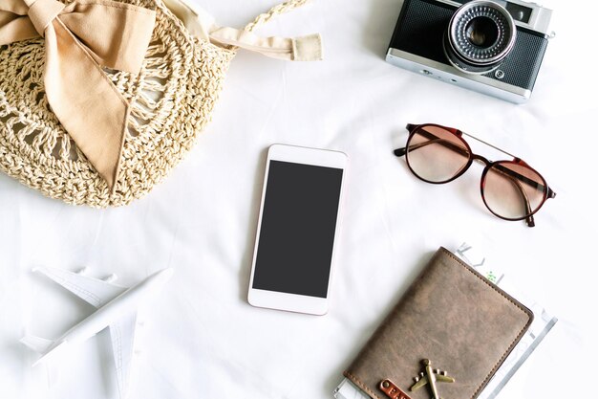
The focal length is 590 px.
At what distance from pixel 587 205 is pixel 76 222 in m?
0.58

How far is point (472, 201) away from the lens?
662mm

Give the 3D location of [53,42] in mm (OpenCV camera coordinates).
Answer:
(-235, -150, 567)

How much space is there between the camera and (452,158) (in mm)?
664

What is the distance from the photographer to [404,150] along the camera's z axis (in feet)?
2.17

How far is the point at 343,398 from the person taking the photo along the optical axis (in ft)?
2.09

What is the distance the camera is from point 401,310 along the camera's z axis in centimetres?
64

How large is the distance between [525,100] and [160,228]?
0.43 metres

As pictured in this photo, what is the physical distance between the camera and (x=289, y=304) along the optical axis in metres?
0.65

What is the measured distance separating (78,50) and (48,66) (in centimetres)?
4

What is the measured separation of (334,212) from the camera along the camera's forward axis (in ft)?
2.16

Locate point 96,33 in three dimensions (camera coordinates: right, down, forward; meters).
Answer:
(-0.20, -0.16, 0.58)

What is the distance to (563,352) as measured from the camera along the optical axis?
0.65m

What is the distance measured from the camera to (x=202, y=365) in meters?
0.66

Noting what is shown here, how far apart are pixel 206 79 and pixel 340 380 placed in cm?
35

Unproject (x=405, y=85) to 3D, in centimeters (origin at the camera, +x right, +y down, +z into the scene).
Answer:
(12, -13, 67)

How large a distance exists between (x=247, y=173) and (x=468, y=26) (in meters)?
0.28

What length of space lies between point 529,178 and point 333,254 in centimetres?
23
